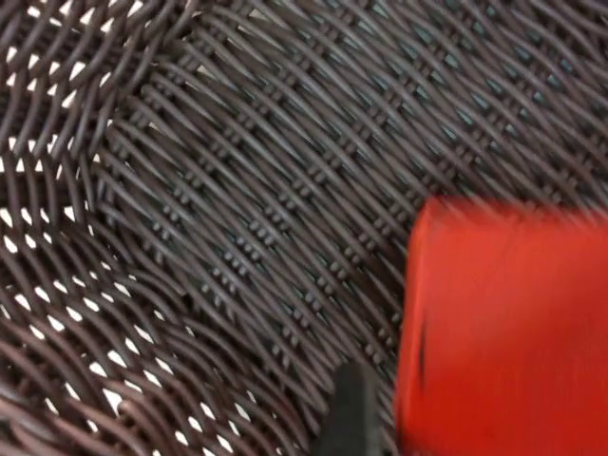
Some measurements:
Estimate the distance between the camera and the point at (229, 185). Use millimeters. Answer: 162
Let me know whether the point at (85, 134) is farther from the camera than 84 mm. (Y/N) Answer: Y
How far away from the viewer does the point at (81, 28) sit (millimeters)? Answer: 151
What distance is the point at (427, 24) from the camera at (millimeters)? Answer: 154
How far from the camera would you say the point at (305, 214) is (millimeters)? Answer: 158
